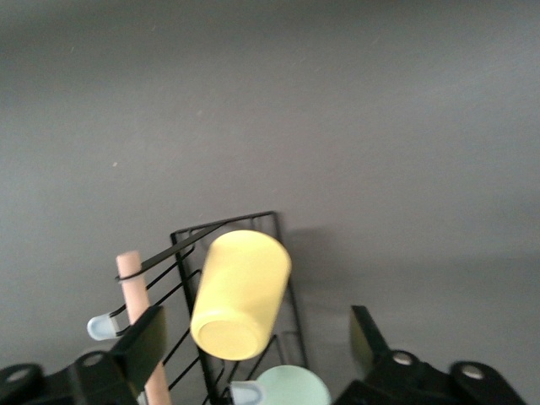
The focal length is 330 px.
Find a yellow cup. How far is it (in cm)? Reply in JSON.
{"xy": [246, 270], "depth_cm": 25.6}
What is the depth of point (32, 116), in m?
0.418
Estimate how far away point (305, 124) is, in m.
0.351
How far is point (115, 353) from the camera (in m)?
0.114
